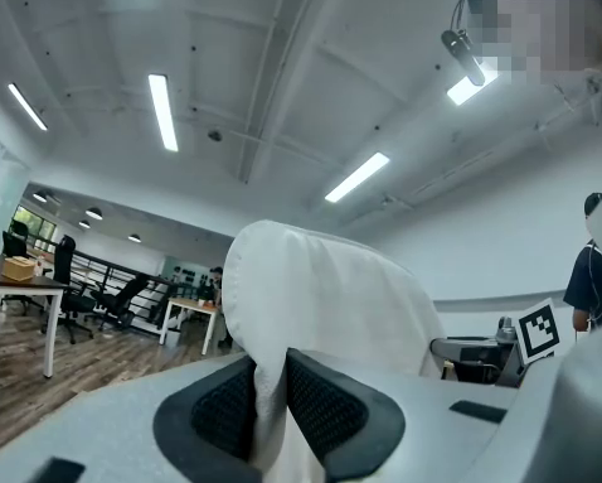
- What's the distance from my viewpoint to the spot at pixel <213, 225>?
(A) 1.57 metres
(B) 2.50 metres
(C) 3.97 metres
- B
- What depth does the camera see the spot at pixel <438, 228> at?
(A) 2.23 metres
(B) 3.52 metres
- A
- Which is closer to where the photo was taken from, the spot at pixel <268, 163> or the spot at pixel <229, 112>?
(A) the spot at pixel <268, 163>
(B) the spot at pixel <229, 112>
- B
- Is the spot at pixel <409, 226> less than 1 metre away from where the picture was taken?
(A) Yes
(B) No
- B
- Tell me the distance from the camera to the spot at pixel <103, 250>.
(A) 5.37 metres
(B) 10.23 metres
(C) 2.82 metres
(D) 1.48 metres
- C
